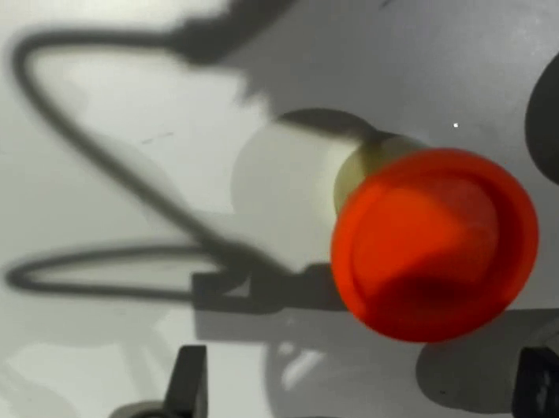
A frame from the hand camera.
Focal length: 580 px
estimated depth of the orange lid near (436, 234): 6.2 inches
the orange lid near (436, 234) real width: 2.1 inches
